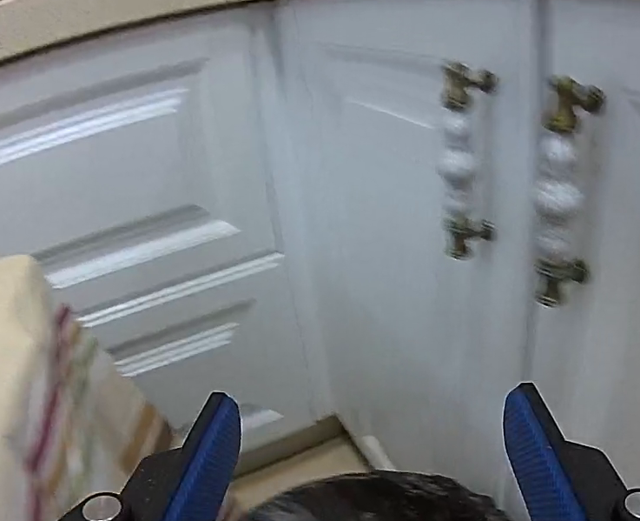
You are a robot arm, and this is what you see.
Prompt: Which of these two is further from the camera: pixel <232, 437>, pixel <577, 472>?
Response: Pixel <232, 437>.

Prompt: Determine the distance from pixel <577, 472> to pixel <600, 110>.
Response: 7.6 inches.

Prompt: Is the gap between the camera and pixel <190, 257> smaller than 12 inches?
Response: No.

